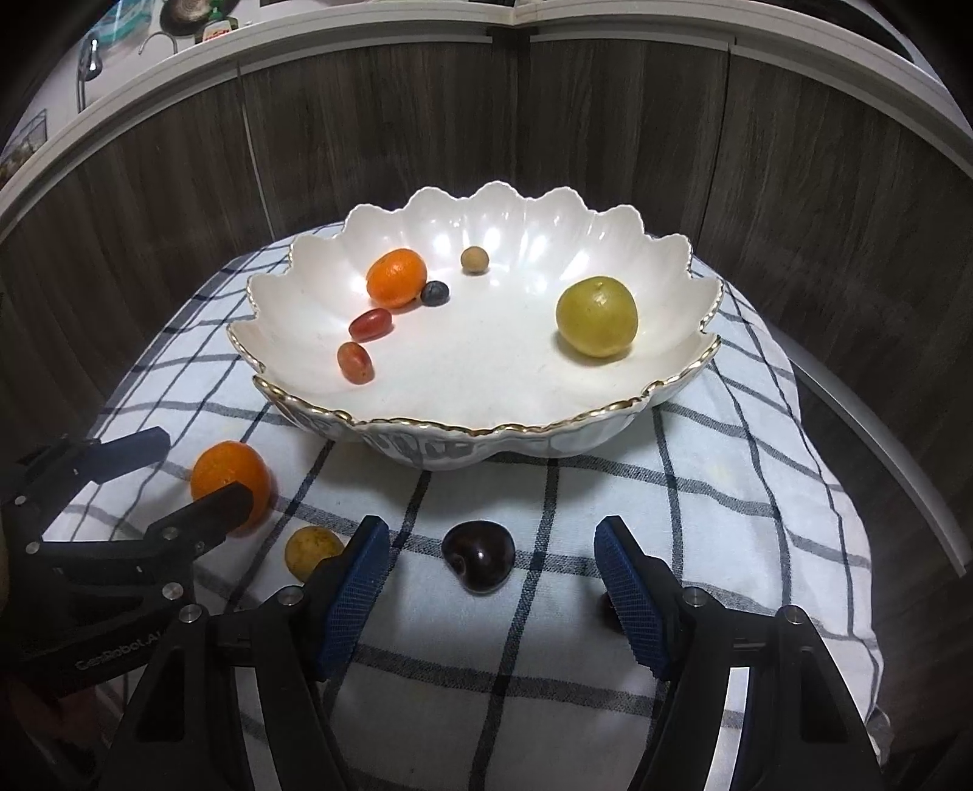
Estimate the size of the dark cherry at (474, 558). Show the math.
Actual span ≈ 2.7 cm
Edge pixels: (453, 574), (510, 533)
Span in the image = √((510 - 453)² + (574 - 533)²) = 70 px
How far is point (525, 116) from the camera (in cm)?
48.9
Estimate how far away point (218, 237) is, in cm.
38.2
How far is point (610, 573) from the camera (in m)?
0.101
